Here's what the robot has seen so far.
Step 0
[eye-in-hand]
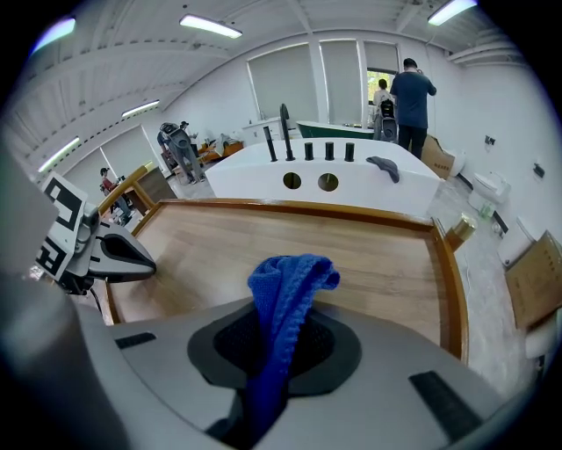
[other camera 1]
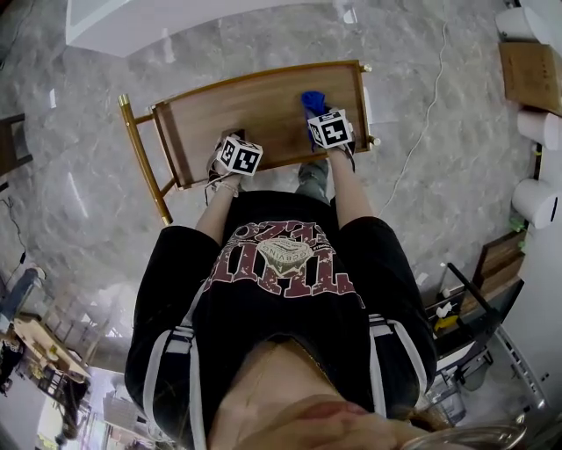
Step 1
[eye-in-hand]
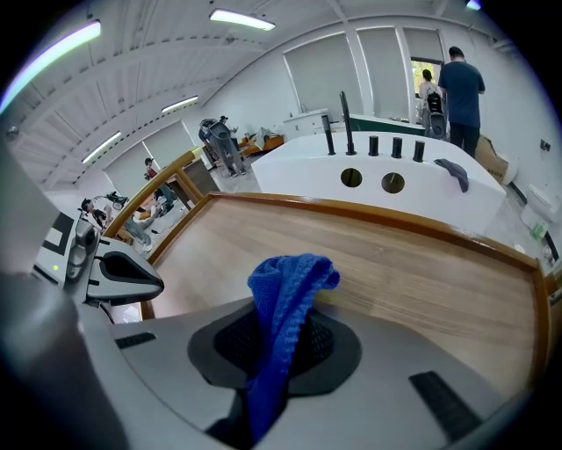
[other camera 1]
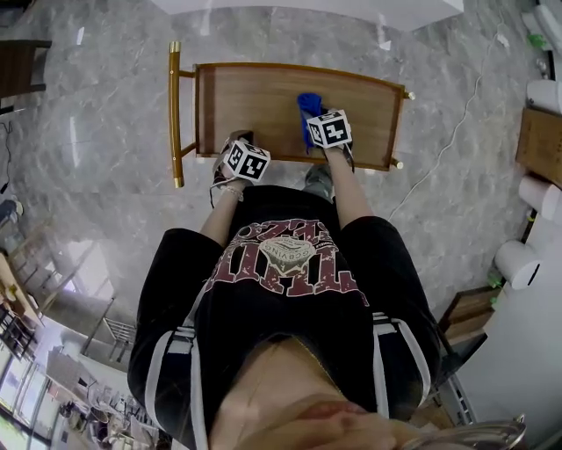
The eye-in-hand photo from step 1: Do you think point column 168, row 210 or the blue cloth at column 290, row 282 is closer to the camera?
The blue cloth at column 290, row 282.
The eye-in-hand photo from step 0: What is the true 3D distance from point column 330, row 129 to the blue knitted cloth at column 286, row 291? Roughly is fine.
235 centimeters.
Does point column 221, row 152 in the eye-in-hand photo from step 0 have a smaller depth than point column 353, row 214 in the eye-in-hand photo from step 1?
No.
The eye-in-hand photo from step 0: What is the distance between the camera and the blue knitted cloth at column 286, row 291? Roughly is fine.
8 centimeters.
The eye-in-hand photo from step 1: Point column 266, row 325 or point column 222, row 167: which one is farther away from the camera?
Point column 222, row 167.
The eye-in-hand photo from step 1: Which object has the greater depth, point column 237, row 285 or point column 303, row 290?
Point column 237, row 285.
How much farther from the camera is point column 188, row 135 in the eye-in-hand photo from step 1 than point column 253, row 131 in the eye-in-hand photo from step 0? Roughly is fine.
102 centimeters.
